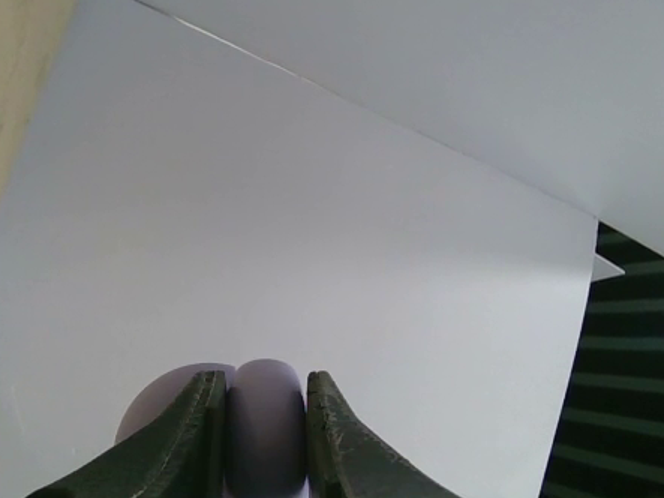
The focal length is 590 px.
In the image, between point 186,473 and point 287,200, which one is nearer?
point 186,473

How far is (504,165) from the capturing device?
0.967 metres

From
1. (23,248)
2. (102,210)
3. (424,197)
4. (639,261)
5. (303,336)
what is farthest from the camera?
(639,261)

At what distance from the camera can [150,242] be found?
0.719m

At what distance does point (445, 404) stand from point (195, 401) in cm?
82.6

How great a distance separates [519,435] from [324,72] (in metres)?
0.643

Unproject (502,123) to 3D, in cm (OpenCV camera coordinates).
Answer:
(24.2, -17.7, 85.5)

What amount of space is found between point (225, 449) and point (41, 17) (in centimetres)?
54.9

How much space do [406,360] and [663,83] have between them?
477 mm

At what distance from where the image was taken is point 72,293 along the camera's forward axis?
66.7 centimetres

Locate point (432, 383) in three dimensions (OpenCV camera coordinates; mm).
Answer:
(151, 203, 882)

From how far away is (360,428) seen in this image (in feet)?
0.337

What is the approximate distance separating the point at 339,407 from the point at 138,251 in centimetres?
64.3

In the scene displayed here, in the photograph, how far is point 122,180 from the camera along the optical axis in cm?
71.7

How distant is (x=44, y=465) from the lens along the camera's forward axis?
2.043 ft

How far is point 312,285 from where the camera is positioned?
81.3cm

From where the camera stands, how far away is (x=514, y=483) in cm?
92.8

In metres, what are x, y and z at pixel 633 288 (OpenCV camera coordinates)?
(1.034, 0.138, 2.051)

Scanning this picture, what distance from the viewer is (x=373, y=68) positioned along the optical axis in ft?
2.635

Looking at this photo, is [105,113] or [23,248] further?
[105,113]

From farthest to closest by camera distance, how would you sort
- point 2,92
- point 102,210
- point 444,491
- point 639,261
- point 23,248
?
point 639,261, point 102,210, point 23,248, point 2,92, point 444,491

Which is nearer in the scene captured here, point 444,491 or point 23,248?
point 444,491

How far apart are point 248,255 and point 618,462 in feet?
5.757
